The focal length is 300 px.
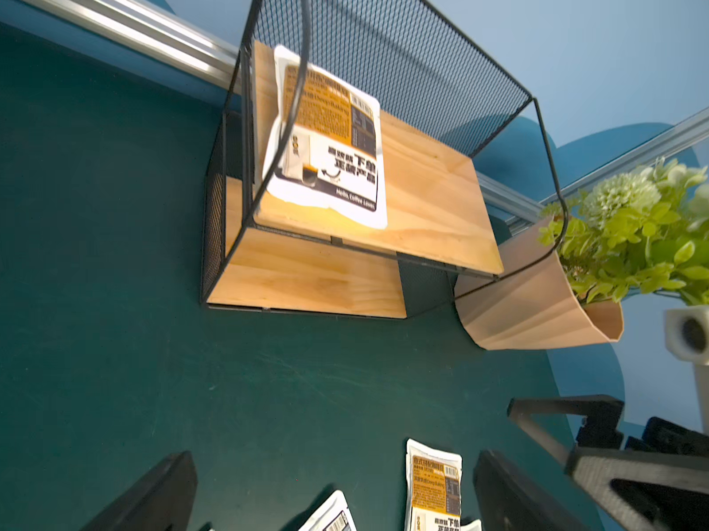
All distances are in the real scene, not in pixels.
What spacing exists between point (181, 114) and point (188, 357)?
27.0 centimetres

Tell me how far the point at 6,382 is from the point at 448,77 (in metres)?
0.47

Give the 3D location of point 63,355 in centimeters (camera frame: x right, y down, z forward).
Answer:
(-23.7, 6.8, 22.6)

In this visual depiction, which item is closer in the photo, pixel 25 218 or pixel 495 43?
pixel 25 218

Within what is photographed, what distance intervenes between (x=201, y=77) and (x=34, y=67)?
0.15 metres

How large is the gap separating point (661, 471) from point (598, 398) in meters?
0.09

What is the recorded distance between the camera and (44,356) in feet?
0.72

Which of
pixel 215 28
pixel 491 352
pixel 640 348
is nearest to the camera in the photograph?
pixel 215 28

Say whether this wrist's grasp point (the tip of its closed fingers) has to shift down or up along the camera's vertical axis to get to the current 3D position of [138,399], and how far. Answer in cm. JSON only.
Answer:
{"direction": "down", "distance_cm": 5.5}

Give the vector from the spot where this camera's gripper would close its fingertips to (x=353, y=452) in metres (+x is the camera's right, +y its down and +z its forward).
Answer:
(0.004, 0.149, 0.246)

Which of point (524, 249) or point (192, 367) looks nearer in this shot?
point (192, 367)

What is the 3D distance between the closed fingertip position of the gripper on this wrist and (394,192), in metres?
0.21

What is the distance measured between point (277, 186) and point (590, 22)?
48.9cm

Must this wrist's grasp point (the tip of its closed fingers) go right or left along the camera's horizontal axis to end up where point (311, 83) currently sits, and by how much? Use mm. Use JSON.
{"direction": "left", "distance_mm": 25}

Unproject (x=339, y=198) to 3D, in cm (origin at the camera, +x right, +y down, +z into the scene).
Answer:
(-1.1, -4.2, 20.3)

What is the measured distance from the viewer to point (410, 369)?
429 millimetres

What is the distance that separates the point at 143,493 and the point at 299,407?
266mm

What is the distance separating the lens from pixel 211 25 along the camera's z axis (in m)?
0.33

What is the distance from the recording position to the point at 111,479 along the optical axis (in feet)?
0.71

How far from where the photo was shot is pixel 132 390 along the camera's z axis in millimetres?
243

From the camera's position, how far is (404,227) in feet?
0.85

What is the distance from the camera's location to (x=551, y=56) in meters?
0.45

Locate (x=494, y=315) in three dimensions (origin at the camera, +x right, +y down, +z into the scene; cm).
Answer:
(21.6, 7.4, 47.4)

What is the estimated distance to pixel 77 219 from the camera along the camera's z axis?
26.0 cm

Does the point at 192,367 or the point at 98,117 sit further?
the point at 98,117

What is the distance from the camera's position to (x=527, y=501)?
0.216 ft

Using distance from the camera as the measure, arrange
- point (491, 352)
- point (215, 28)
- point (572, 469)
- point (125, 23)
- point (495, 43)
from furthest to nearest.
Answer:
point (491, 352)
point (495, 43)
point (215, 28)
point (125, 23)
point (572, 469)
